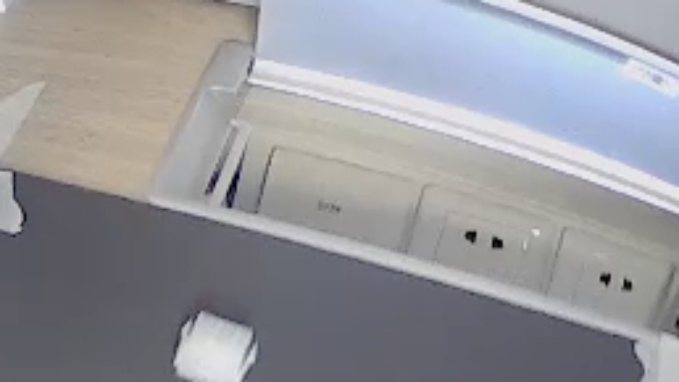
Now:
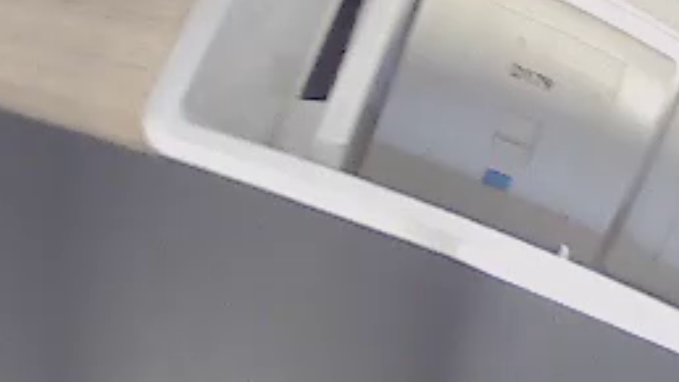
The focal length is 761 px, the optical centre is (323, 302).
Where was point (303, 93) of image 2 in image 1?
[203, 189]
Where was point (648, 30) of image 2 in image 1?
[395, 166]
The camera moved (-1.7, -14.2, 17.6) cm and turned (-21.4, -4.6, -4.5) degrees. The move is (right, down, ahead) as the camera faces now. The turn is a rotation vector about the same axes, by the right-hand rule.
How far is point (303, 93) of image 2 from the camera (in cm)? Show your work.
In image 1: (203, 189)
Lens distortion: too large to triangulate
Depth by eye: about 13.0 cm
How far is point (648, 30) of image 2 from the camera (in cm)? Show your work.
In image 1: (395, 166)
Lens distortion: too large to triangulate
Depth by eye: about 20.2 cm
